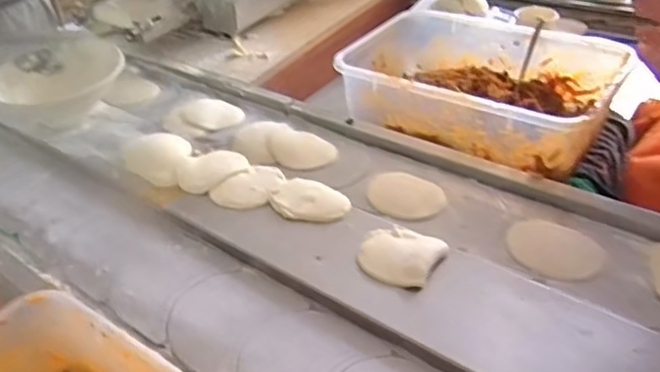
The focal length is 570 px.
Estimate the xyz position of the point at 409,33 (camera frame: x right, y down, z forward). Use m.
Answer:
(0.146, -0.286, 1.077)

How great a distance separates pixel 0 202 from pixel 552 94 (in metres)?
0.876

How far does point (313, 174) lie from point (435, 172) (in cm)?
17.0

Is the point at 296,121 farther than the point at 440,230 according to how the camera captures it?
Yes

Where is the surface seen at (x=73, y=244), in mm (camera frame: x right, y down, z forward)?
(-333, 77, 709)

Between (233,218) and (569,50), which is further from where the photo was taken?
(569,50)

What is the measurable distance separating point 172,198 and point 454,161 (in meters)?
0.393

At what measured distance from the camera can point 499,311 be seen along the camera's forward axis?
61.0cm

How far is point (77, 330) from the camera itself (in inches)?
20.14

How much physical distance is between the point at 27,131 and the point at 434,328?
28.82 inches

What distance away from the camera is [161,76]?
41.75 inches

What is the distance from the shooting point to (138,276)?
2.183 ft

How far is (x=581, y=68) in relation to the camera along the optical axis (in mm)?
939

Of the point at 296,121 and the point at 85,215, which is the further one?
the point at 296,121

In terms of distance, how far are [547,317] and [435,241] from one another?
0.135 metres

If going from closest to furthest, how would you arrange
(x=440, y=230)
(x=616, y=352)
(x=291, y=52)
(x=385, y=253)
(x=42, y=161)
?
(x=616, y=352) → (x=385, y=253) → (x=440, y=230) → (x=42, y=161) → (x=291, y=52)

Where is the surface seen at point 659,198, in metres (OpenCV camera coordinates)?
(0.470, 0.015, 0.891)

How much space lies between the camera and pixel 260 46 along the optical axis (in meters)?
1.126

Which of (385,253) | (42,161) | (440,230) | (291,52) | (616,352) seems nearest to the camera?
(616,352)

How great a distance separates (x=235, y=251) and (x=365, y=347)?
0.633ft

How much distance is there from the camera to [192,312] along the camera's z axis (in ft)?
2.047

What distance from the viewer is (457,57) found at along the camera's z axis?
3.440ft

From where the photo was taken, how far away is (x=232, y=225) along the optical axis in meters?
0.715
